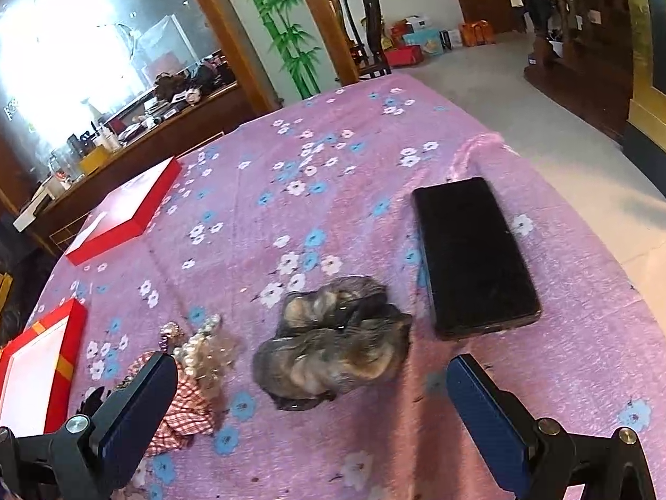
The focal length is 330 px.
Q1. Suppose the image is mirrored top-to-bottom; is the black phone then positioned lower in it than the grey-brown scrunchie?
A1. Yes.

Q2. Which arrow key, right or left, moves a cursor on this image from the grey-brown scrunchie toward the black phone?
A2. Right.

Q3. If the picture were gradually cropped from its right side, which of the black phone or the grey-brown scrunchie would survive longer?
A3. The grey-brown scrunchie.

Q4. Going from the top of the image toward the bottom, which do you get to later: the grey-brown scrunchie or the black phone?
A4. The grey-brown scrunchie.

